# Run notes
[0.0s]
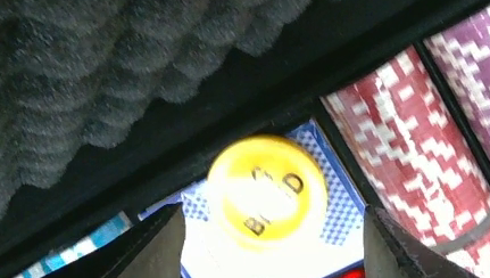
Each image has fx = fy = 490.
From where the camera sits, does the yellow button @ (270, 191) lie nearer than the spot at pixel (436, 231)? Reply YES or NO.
NO
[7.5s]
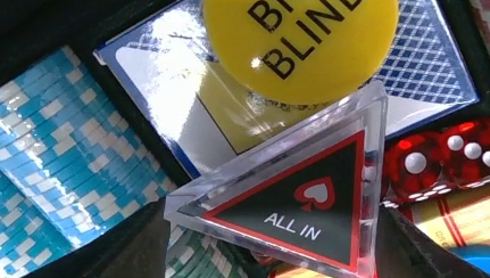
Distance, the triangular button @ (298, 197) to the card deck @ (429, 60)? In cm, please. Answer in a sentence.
The distance from the triangular button @ (298, 197) to the card deck @ (429, 60) is 5.2 centimetres.
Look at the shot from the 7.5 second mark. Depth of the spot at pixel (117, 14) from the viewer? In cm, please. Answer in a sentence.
Measured from the camera, the spot at pixel (117, 14) is 13.8 centimetres away.
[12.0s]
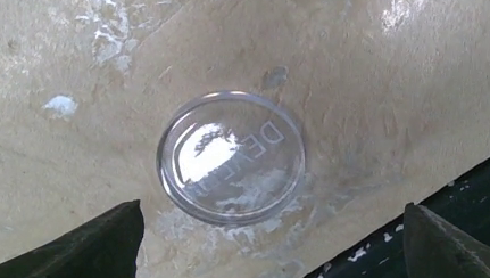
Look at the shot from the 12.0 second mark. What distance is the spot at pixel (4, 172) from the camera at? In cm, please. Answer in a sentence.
In camera coordinates, the spot at pixel (4, 172) has a depth of 17.8 centimetres.
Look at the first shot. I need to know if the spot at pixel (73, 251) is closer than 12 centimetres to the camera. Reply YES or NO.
NO
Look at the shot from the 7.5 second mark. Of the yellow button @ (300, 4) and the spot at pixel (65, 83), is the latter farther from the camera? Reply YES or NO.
YES
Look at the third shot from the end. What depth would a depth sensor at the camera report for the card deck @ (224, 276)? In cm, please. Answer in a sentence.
The distance between the lens and the card deck @ (224, 276) is 22.2 centimetres.
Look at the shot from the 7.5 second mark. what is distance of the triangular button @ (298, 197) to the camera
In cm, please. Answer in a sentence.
Measured from the camera, the triangular button @ (298, 197) is 13.8 centimetres away.
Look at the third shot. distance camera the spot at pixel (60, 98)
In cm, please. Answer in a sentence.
The distance between the camera and the spot at pixel (60, 98) comes out to 16.5 centimetres.
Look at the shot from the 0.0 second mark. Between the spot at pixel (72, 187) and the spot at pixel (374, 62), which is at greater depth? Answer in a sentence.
Of the spot at pixel (72, 187) and the spot at pixel (374, 62), the one with the larger depth is the spot at pixel (72, 187).
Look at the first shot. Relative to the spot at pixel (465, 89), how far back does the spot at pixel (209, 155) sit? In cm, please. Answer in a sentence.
The distance from the camera to the spot at pixel (209, 155) exceeds that to the spot at pixel (465, 89) by 3.3 centimetres.
